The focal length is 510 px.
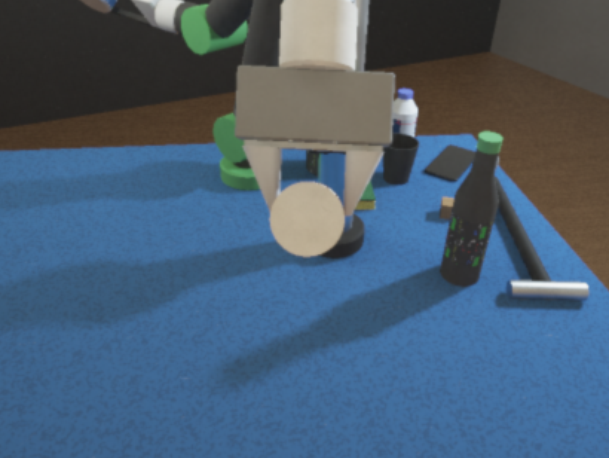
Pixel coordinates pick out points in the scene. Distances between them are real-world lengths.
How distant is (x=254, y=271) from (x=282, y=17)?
45.3 cm

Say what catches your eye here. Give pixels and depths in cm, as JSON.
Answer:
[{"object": "hammer", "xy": [532, 263], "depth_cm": 75.4}, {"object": "bottle", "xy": [473, 216], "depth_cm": 67.4}, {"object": "cup", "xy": [400, 158], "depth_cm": 93.3}]

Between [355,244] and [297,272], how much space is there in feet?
0.33

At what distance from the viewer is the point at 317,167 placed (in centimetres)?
98.2

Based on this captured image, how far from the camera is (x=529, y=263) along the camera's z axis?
75.9cm

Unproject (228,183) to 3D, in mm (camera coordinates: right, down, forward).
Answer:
(-141, -85, 959)

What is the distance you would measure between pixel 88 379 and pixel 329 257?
1.178ft

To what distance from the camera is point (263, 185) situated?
1.314 feet

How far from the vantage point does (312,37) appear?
368mm

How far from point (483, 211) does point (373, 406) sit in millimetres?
286

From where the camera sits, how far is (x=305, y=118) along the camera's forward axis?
0.39 m

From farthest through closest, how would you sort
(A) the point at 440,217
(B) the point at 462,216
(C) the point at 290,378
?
1. (A) the point at 440,217
2. (B) the point at 462,216
3. (C) the point at 290,378

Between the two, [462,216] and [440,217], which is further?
[440,217]

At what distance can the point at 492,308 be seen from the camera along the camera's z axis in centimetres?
71.2

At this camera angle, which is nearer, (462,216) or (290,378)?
(290,378)

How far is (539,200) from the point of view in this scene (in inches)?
99.72

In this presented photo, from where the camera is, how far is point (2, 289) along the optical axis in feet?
2.44

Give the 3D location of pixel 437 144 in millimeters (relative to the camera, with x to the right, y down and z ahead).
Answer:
(299, -188, 1119)
